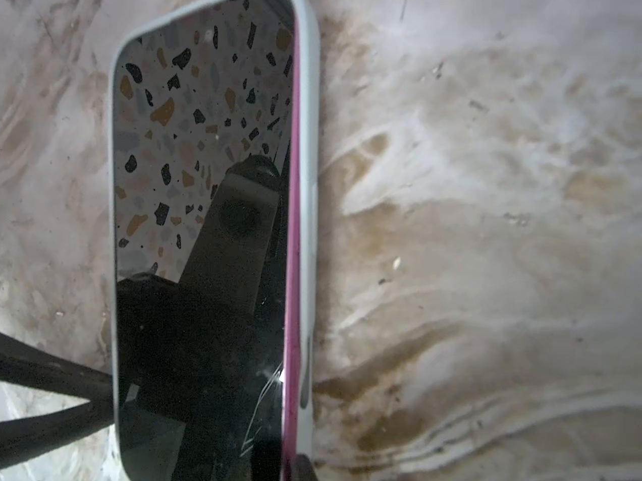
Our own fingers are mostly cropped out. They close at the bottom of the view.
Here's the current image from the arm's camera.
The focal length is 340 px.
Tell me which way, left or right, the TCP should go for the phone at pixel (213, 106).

left

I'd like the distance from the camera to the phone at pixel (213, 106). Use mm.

101

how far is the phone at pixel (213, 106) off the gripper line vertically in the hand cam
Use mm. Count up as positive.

+86

